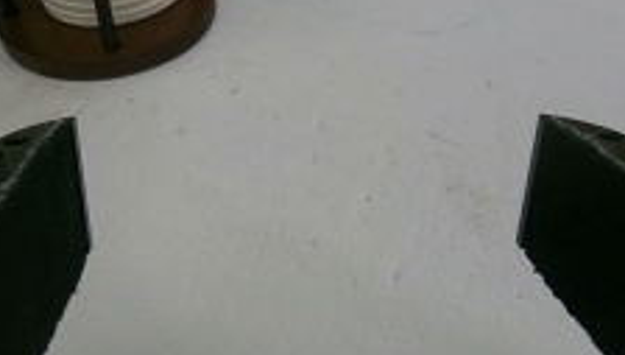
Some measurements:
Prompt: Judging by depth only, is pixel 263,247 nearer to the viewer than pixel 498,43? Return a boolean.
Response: True

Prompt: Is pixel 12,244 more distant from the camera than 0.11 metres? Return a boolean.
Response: False

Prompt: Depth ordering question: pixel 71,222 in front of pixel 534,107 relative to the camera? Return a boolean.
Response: True

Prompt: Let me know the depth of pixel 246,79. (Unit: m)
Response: 0.265

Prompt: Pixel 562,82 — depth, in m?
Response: 0.268

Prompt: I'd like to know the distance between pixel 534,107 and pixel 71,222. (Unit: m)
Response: 0.204

